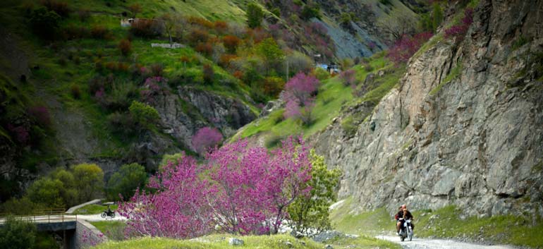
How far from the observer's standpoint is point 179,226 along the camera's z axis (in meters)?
27.1

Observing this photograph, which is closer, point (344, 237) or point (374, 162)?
point (344, 237)

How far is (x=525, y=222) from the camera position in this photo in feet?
81.6

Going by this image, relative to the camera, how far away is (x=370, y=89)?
207ft

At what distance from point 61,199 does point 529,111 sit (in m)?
63.8

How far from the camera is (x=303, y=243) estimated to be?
2078 centimetres

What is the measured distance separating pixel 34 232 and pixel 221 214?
34.1 meters

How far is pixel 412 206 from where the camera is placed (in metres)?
35.5

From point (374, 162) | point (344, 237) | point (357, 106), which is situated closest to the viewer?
point (344, 237)

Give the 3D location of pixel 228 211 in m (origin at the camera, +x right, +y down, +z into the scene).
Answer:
(-2.12, 4.34, 27.88)

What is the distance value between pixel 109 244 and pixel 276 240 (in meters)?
5.72

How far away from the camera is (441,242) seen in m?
27.1

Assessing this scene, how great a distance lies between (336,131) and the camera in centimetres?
6116

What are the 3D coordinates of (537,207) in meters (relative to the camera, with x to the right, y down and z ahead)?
(11.77, 3.65, 24.81)

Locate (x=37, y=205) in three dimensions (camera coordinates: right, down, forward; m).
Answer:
(-29.68, 10.27, 71.06)

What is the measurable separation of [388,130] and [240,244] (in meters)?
29.0

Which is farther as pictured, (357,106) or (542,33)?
(357,106)

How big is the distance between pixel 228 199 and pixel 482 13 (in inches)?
772

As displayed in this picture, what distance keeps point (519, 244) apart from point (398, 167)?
16.8 metres

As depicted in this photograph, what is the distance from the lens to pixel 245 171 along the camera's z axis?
27547mm

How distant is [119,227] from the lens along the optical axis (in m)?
50.9

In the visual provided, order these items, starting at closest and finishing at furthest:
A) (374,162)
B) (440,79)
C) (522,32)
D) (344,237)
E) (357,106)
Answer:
(344,237) → (522,32) → (440,79) → (374,162) → (357,106)

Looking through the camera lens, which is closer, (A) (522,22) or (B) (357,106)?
(A) (522,22)
